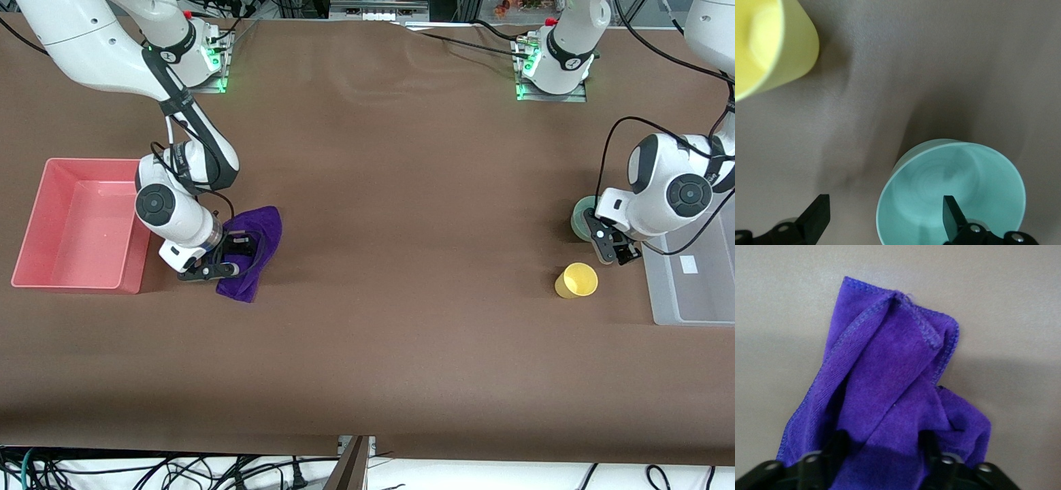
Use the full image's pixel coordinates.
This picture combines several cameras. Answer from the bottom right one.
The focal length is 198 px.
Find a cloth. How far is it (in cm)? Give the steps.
Position in the image: (887, 393)
Opposite edges: (818, 372), (988, 439)
Apparent span = √((988 - 818)² + (439 - 372)²) = 183 px
True span ≈ 12.6 cm
Distance = focal length · true span / apparent span = 198 · 12.6 / 183 = 13.6 cm
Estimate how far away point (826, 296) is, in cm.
14.9
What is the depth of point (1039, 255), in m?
0.132
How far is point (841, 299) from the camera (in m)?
0.139
